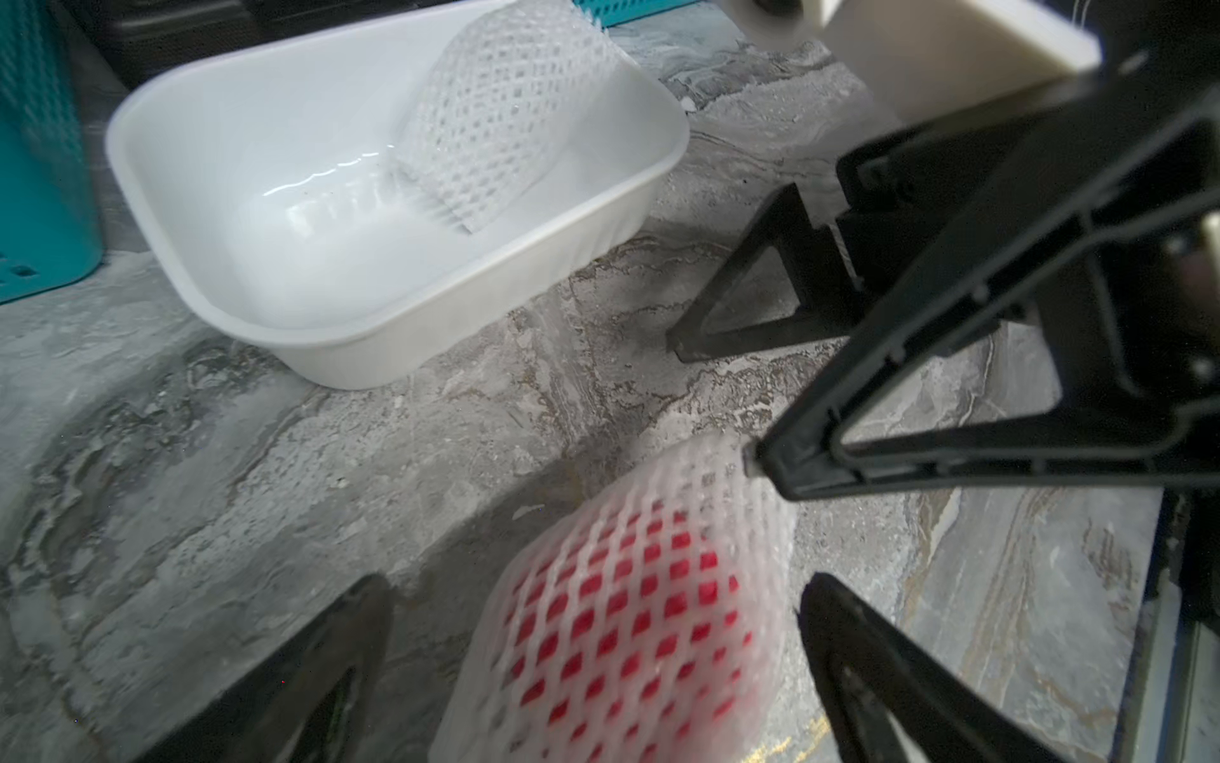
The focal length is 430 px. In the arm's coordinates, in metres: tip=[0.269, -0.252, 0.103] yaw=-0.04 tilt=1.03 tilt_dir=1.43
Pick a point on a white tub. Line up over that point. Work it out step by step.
White tub: pixel (302, 247)
Spot straight below the gripper: (562, 620)
Offset right in the picture ≈ -0.149 m
Offset up in the picture ≈ 0.162 m
Picture right, in the arm's axes = (cos(yaw), sin(yaw)) = (cos(-0.04), sin(-0.04)) = (0.999, -0.040)
Picture up, in the arm's axes = (-sin(yaw), cos(yaw)) = (0.040, 0.999)
Move = offset right · picture right + offset up · picture up = -0.149 · (0.999, -0.040) + 0.162 · (0.040, 0.999) = (-0.142, 0.168) m
New position = tip + move = (0.269, -0.252) + (-0.142, 0.168) = (0.127, -0.084) m
Distance to move = √((-0.142)² + 0.168²) = 0.220 m
Lined up before moving (within 0.02 m)? 0.220 ≥ 0.02, so no
